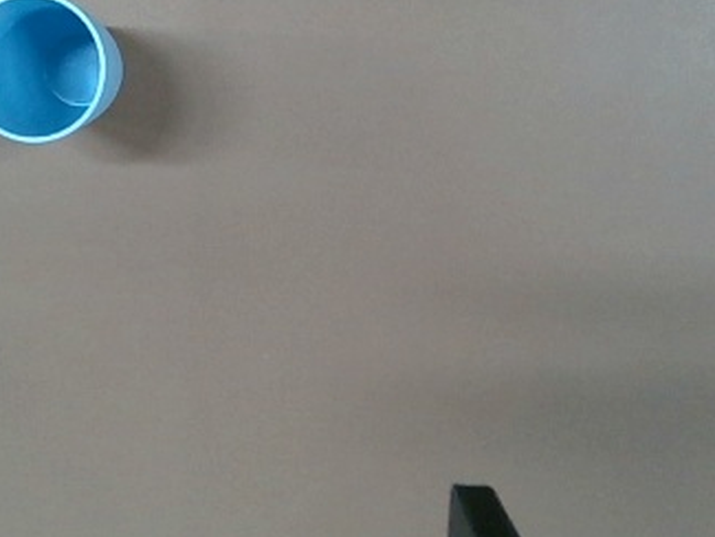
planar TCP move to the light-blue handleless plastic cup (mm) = left: 126 / up: 95
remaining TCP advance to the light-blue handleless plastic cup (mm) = 390
